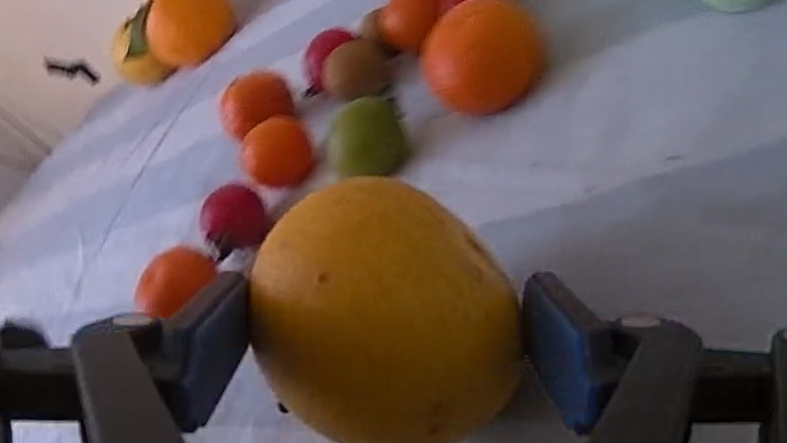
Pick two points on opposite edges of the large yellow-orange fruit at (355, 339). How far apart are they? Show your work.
Actual size ≈ 4.5 cm
Edges: (278, 397), (482, 246)
Apparent size = √((482 - 278)² + (397 - 246)²) = 254 px
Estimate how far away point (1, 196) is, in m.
0.903
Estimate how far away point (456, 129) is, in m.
0.245
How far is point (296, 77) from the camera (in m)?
0.404
